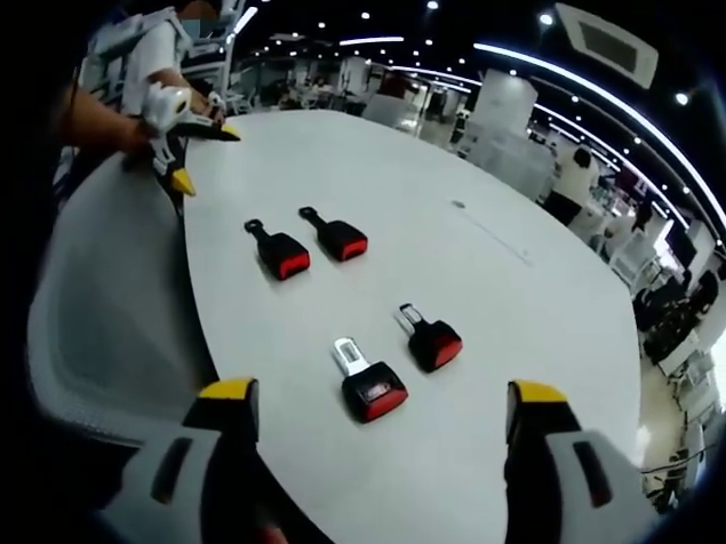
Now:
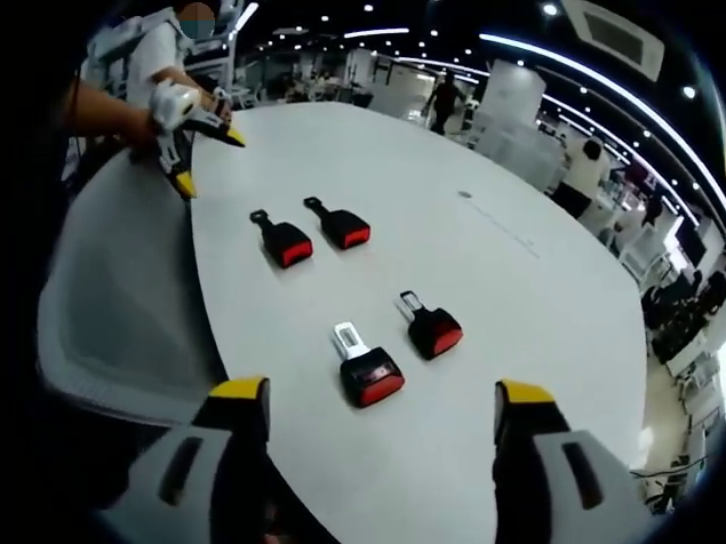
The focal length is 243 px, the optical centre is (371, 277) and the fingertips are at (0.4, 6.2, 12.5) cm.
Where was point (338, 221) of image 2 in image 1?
[335, 232]
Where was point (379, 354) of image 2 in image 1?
[381, 369]
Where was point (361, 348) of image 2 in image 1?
[363, 363]
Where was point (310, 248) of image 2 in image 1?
[307, 260]
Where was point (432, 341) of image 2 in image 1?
[433, 353]
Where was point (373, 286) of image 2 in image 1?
[371, 298]
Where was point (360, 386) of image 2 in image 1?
[365, 402]
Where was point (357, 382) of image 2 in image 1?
[361, 398]
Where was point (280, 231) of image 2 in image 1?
[276, 242]
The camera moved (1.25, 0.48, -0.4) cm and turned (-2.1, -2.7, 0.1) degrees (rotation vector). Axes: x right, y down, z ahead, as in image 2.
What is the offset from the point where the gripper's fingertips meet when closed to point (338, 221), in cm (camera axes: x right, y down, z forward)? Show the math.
Same point in image 1: (335, 232)
Lens distortion: small
With the camera's turn undone = (335, 232) rotated by (2.1, 2.7, -0.1) degrees = (346, 223)
Shift in x = 346 - 338 = 8 px, too small to triangulate
Depth ~ 34.6 cm
Right of the camera ~ -4.8 cm
Down from the camera ~ -8.3 cm
Offset = (right, down, depth) - fingertips = (-4.8, -8.3, 34.6) - (0.4, 6.2, 12.5) = (-5.2, -14.5, 22.1) cm
Would the fingertips close on that exact spot? no
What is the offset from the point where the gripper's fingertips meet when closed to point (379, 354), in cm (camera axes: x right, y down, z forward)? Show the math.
Same point in image 1: (381, 369)
Lens distortion: too large to triangulate
Depth ~ 21.7 cm
Right of the camera ~ 0.7 cm
Down from the camera ~ 7.2 cm
Offset = (right, down, depth) - fingertips = (0.7, 7.2, 21.7) - (0.4, 6.2, 12.5) = (0.3, 1.0, 9.2) cm
Would the fingertips close on that exact spot? no
